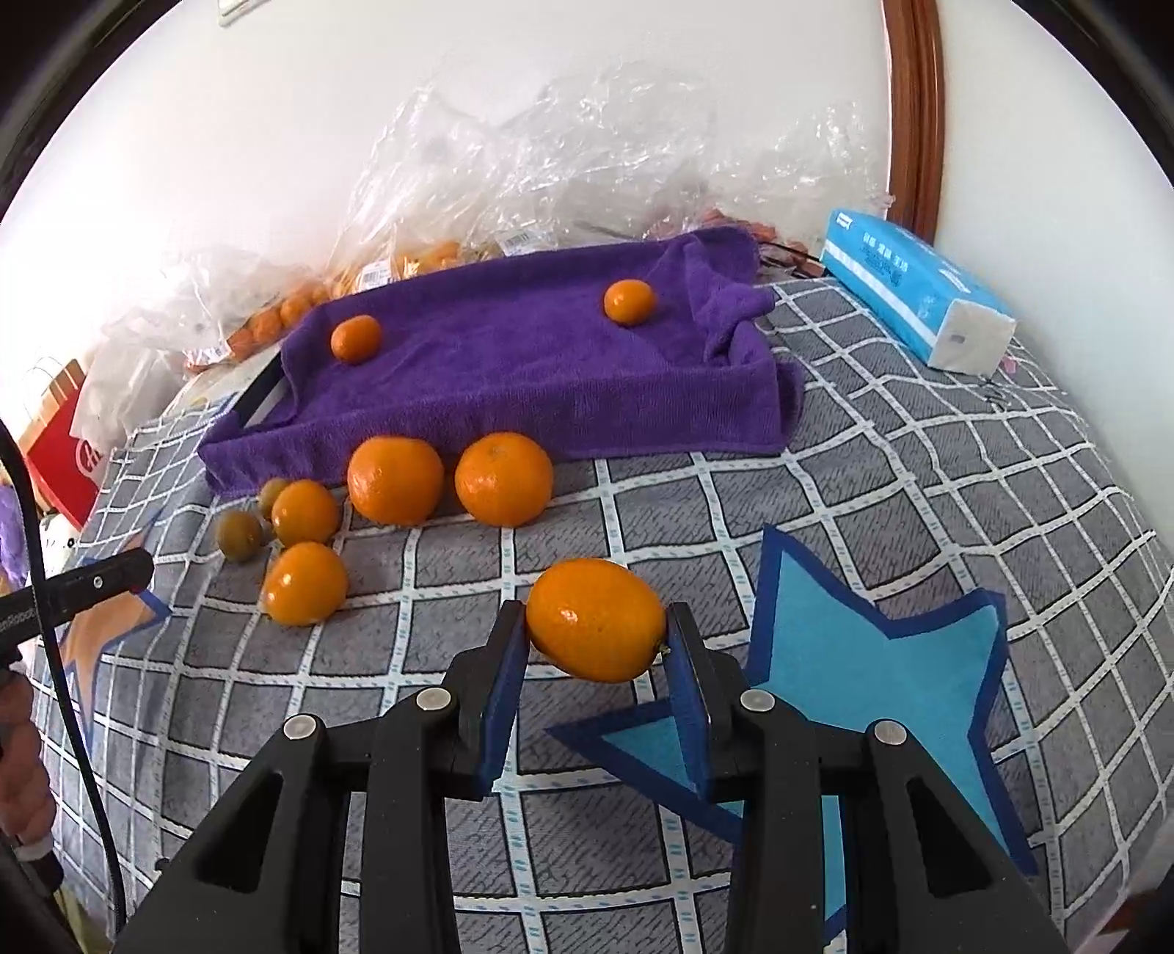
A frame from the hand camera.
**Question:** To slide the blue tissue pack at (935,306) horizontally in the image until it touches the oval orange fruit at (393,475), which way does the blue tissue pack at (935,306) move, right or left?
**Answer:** Left

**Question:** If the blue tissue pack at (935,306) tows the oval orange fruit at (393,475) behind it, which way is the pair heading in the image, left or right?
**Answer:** Right

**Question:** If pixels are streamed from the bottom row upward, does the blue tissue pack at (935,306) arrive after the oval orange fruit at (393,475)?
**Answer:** Yes

